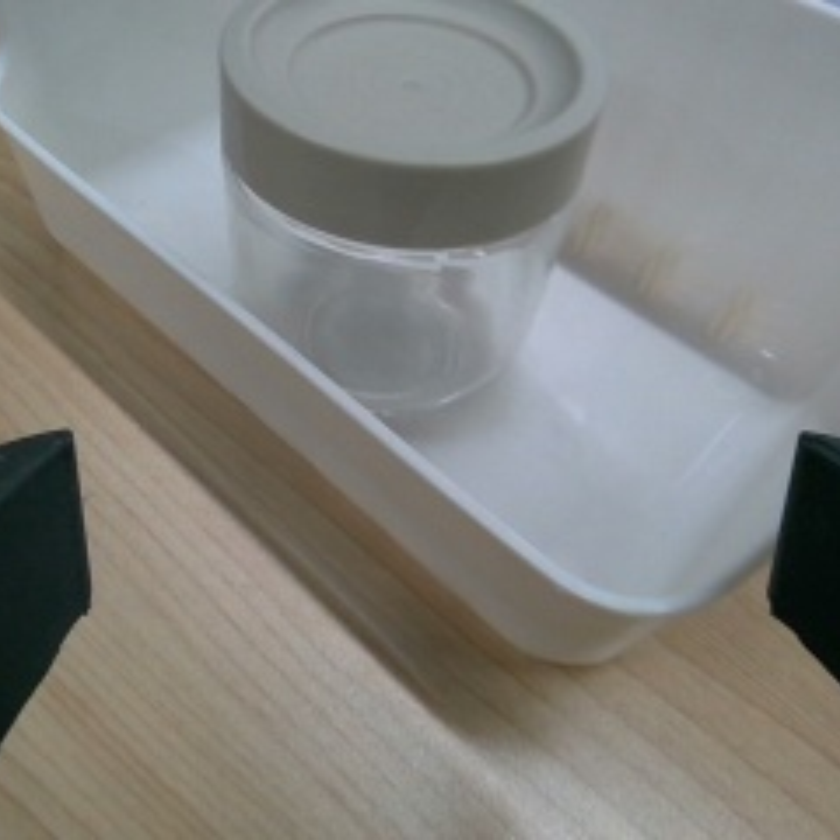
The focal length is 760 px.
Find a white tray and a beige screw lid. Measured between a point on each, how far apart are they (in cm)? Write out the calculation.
White tray: pixel (838, 180), depth ~ 19.0 cm
Beige screw lid: pixel (407, 106), depth ~ 15.2 cm
Offset in the image plane ~ 11.1 cm
Depth offset = 19.0 - 15.2 = 3.8 cm
Straight-line distance = sqrt(offset in the image plane**2 + depth offset**2) = sqrt(11.1**2 + 3.8**2) = 11.7 cm
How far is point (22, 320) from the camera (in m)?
0.23
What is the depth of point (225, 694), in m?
0.16
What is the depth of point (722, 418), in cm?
21.6
